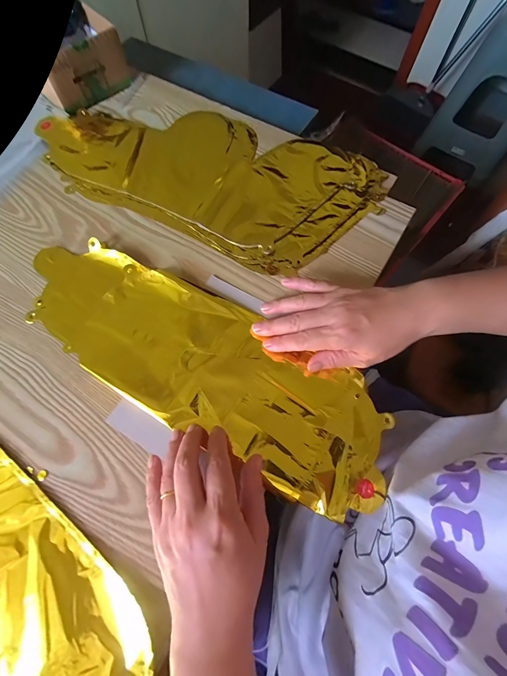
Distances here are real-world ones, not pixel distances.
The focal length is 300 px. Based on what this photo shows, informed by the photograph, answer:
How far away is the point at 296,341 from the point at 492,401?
572 mm

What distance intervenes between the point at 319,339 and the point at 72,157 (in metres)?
0.436

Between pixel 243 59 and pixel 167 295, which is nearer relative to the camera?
pixel 167 295

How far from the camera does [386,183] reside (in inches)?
15.90

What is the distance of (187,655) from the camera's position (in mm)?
184

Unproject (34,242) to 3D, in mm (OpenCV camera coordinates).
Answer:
(-276, -120, 373)

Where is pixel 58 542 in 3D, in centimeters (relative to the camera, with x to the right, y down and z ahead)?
(-16.5, 17.4, 25.1)

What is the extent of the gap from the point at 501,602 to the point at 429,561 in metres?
0.036

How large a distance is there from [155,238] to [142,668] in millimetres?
404

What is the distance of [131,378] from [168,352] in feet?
0.145

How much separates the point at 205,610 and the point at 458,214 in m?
1.689

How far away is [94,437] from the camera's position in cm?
28.6

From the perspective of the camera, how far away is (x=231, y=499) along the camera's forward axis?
0.717ft

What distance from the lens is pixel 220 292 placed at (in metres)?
0.340

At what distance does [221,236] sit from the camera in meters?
0.369

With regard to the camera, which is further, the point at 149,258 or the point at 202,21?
the point at 202,21

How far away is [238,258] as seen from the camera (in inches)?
14.18

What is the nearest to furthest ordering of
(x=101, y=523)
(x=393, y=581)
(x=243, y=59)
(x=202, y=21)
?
(x=393, y=581) → (x=101, y=523) → (x=202, y=21) → (x=243, y=59)

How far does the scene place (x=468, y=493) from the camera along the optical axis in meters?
0.201

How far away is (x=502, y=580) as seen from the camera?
0.170m

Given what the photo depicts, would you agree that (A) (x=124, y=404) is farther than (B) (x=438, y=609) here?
Yes

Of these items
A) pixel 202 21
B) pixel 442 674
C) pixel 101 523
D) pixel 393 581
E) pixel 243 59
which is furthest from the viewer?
pixel 243 59

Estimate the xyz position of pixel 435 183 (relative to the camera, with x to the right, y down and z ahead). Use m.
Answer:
(0.513, -0.435, 0.833)
